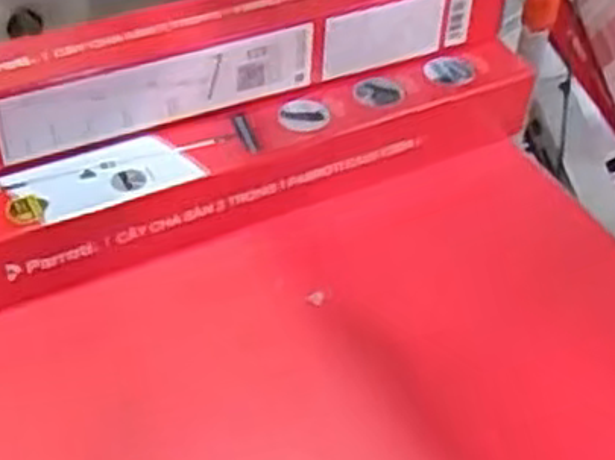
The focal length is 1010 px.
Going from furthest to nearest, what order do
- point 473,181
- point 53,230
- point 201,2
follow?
point 473,181 > point 201,2 > point 53,230

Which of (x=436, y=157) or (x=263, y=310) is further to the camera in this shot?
(x=436, y=157)

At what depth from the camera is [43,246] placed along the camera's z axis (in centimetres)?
85.9

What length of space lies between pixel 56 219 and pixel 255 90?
23.3 cm

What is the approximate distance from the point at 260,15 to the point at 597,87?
1328 mm

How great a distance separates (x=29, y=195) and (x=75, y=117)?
8.0 cm

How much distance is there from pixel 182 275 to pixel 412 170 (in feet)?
0.922

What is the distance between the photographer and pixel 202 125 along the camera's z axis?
954mm

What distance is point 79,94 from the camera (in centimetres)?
88.0

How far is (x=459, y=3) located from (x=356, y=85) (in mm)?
136

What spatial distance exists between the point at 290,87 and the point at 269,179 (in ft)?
0.333

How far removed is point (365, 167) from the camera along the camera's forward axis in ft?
3.321

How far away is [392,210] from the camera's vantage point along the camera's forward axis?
3.364 ft

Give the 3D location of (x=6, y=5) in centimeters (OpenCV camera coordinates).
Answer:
(-58.2, -43.6, 193.8)

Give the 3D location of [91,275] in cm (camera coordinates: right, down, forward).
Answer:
(-19.5, 4.1, 90.2)

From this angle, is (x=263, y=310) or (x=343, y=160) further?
(x=343, y=160)

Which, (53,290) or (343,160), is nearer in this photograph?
(53,290)

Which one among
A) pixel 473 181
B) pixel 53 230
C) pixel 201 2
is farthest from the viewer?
pixel 473 181

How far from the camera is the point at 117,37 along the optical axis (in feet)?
3.006

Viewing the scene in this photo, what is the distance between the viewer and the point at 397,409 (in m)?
0.865

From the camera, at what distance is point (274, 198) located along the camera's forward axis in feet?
3.165

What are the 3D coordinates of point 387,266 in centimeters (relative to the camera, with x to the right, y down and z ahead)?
(7.5, 3.5, 95.8)

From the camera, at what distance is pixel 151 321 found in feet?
2.861
